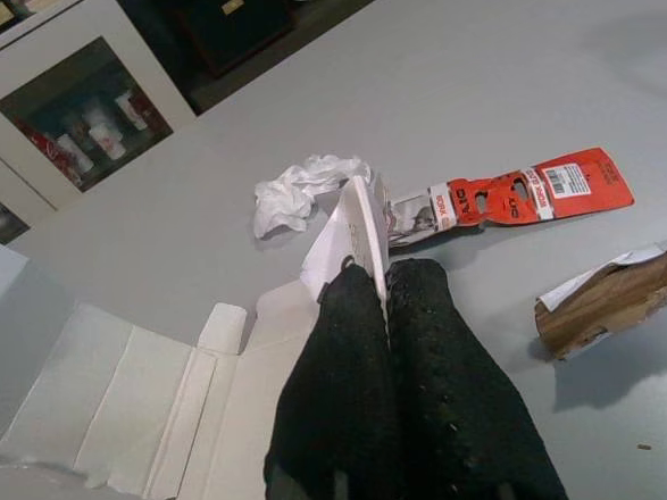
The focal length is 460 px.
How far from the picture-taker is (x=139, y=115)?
106.9 centimetres

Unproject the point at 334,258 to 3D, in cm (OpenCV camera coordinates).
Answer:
(0.0, 0.2, 12.4)

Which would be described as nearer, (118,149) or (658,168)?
(658,168)

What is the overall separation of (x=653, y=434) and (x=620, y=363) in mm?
28

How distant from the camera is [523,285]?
0.727 ft

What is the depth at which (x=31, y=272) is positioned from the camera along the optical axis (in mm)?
162

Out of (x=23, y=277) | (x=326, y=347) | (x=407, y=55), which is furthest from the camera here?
(x=407, y=55)

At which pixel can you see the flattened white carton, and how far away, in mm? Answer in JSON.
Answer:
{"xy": [143, 397], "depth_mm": 187}

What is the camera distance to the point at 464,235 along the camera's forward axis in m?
0.259

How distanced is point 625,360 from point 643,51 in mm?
245

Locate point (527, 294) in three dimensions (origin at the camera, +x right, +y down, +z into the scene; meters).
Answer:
(0.092, 0.021, 0.217)

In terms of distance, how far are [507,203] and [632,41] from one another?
0.611 feet

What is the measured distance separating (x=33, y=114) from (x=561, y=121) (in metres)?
1.061

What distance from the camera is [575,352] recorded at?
0.177 meters

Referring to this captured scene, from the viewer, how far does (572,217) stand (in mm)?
239

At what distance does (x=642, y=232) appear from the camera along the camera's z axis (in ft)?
0.707

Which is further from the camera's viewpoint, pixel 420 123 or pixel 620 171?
pixel 420 123

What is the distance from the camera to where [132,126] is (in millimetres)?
1070
